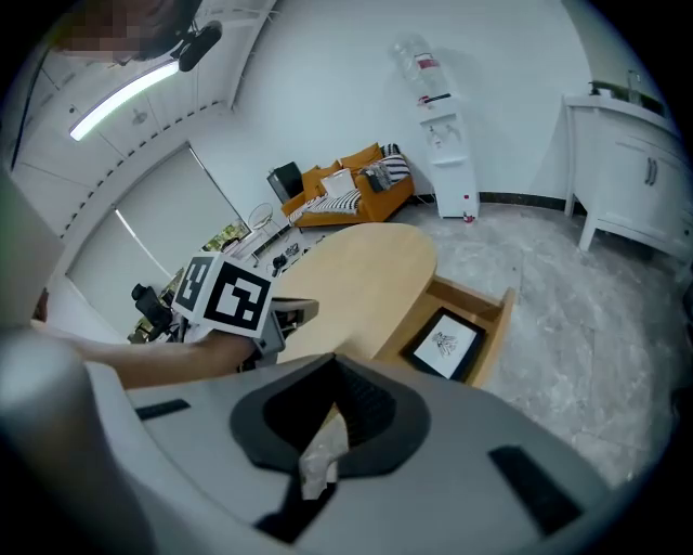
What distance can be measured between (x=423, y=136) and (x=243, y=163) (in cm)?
291.3

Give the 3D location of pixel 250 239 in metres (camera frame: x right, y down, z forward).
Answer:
(-1.567, -0.716, 2.703)

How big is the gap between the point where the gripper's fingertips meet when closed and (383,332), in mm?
183

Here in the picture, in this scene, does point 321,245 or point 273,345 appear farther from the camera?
point 321,245

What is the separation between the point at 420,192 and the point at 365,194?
0.716m

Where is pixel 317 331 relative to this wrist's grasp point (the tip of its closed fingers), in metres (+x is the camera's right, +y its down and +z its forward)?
(-0.035, 0.056, 0.225)

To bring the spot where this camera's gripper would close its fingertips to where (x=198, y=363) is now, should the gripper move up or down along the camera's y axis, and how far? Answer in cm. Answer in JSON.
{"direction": "down", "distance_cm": 2.7}

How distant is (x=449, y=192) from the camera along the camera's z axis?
3.105 ft

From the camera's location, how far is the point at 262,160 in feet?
8.068

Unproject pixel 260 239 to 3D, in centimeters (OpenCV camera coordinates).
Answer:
(-144.7, -74.4, 285.1)

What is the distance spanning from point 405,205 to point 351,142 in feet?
2.904

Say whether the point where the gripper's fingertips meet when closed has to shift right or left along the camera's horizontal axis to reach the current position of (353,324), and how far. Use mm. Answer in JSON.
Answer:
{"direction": "right", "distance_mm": 36}

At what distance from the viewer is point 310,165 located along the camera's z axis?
2049 mm

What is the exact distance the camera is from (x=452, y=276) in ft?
2.485

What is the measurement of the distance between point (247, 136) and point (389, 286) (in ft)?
11.832

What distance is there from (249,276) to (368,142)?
1828 mm

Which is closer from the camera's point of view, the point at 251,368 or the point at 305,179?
the point at 251,368

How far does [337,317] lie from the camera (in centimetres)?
33.7

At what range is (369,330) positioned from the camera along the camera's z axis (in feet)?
0.920

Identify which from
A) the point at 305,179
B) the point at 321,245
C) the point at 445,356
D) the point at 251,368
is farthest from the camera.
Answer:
the point at 305,179

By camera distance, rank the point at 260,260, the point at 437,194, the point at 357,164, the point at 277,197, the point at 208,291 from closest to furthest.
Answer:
the point at 208,291 < the point at 437,194 < the point at 357,164 < the point at 260,260 < the point at 277,197

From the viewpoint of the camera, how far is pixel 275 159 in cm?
238.7

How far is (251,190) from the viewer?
2.542 m

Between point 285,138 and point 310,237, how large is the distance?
1554 millimetres

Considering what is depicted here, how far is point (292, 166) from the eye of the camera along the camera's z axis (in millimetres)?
2214

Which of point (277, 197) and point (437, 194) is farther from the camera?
point (277, 197)

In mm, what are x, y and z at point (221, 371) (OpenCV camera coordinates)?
(-119, 94, 134)
